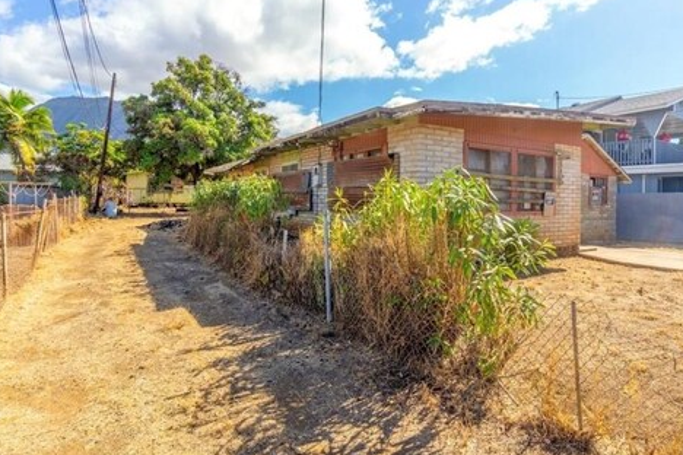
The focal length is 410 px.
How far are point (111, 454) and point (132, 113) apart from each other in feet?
91.4

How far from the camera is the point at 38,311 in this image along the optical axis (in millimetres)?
6153

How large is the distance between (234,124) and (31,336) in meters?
24.7

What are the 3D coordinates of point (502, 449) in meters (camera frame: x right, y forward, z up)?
(1.00, 2.56, -1.37)

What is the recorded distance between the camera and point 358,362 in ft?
13.1

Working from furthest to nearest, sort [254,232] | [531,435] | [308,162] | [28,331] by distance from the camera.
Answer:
[308,162] → [254,232] → [28,331] → [531,435]

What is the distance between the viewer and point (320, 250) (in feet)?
18.1

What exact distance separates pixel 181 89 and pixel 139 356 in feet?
85.9

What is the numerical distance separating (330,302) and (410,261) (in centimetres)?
167

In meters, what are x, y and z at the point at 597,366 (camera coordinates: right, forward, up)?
(2.28, 3.58, -1.23)

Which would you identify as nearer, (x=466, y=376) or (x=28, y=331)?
(x=466, y=376)

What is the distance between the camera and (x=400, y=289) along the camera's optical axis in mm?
3832

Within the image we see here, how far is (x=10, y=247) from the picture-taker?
11684 millimetres

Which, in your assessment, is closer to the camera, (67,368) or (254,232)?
(67,368)

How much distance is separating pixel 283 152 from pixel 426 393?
11.4 meters

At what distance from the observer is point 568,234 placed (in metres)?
9.39

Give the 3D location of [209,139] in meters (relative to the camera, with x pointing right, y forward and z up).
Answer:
(-7.94, 25.46, 5.44)

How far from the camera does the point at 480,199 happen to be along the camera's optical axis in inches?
139

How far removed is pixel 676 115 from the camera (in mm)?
17363

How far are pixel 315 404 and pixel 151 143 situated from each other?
2546cm

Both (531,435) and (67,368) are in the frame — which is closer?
(531,435)

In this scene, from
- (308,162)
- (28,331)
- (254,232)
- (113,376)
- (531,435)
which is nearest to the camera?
(531,435)

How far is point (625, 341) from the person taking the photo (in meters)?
4.18
